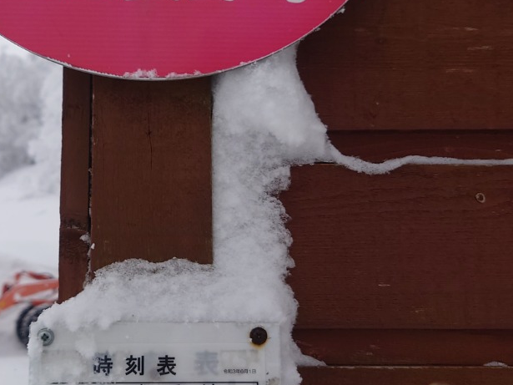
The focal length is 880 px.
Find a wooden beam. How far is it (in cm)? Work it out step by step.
Pixel: (73, 183)
Opposite edges: (71, 296), (78, 71)
Apparent size = √((78 - 71)² + (296 - 71)²) = 225 px
Real size ≈ 20.0 cm
Depth = focal length × real size / apparent size = 880 × 20.0 / 225 = 78.2 cm
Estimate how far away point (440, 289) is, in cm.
77.2
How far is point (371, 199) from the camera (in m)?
0.782
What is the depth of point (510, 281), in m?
0.773
